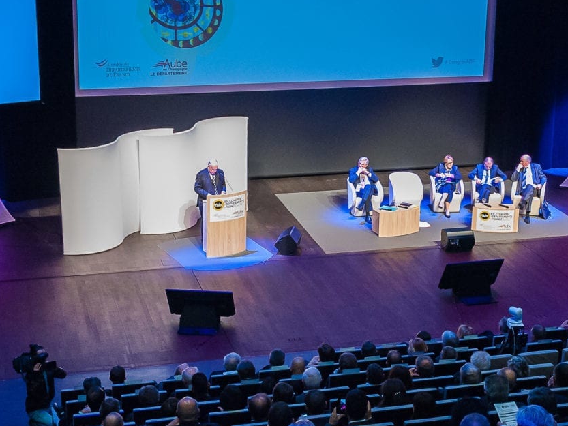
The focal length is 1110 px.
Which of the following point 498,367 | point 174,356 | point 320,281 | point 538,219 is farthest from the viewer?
point 538,219

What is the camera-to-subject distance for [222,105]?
16.0 meters

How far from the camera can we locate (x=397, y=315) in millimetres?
11372

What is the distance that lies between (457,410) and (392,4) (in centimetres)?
1054

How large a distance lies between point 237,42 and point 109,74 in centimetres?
180

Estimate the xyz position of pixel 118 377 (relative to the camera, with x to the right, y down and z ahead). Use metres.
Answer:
(-1.21, 1.20, 8.22)

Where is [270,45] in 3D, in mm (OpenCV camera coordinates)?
(-188, -2328, 15438)

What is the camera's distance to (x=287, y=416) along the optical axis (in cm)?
576

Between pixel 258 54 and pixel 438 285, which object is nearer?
pixel 438 285

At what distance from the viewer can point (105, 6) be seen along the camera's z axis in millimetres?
14672

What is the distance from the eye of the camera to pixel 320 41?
1564cm

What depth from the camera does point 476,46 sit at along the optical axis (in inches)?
643

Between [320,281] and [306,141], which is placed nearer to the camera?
[320,281]

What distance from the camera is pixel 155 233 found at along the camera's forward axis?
46.0 feet

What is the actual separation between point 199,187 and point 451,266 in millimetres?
3466

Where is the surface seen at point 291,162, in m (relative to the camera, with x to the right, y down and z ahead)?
(0.11, -0.75, 16.60)

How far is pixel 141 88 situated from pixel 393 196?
12.2 ft

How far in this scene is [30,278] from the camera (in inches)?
489

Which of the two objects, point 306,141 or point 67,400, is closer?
point 67,400

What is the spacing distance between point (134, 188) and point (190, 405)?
7867 mm

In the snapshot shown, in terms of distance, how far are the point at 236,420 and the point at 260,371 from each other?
1794 millimetres

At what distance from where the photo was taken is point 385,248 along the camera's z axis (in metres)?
13.4

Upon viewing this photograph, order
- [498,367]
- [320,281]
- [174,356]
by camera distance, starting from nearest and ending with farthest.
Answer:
1. [498,367]
2. [174,356]
3. [320,281]
